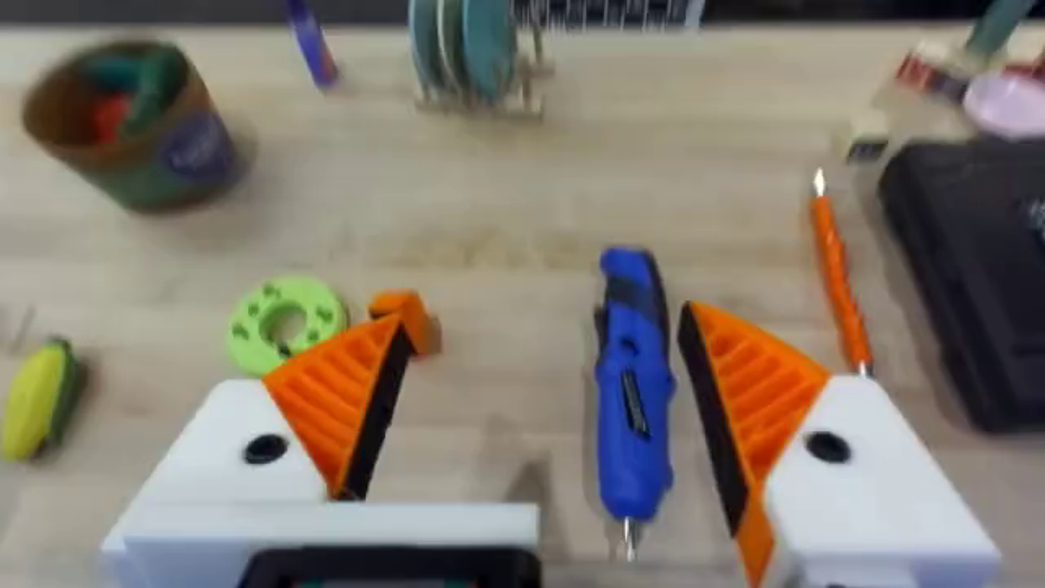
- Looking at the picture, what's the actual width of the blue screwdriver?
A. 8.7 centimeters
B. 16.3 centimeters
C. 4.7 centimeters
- C. 4.7 centimeters
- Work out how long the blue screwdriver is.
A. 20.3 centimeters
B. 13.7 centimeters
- A. 20.3 centimeters
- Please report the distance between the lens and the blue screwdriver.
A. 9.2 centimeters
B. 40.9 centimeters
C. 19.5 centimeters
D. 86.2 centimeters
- B. 40.9 centimeters
